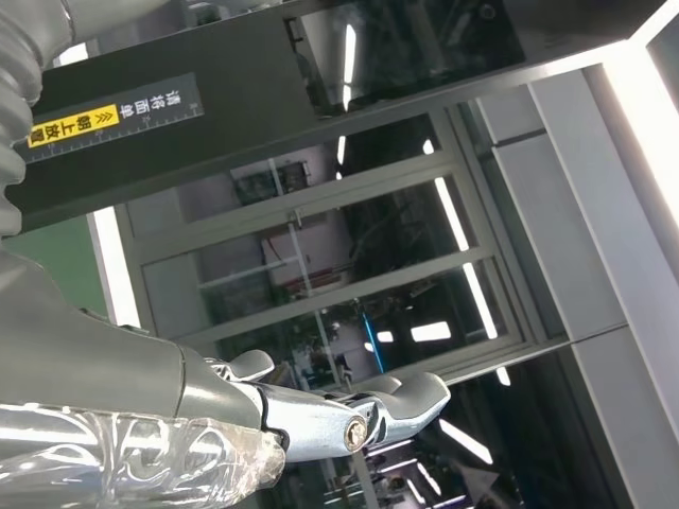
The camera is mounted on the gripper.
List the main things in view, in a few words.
Robot hand, clear plastic wrap, dark bar with a label, framed glass panes, grey panels, lights
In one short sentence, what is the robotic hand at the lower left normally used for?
It is used for gripping and handling objects.
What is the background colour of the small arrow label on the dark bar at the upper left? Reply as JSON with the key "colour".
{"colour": "yellow"}
The surface at [469, 222] closer than the spot seen at [191, 117]? Yes or no?
no
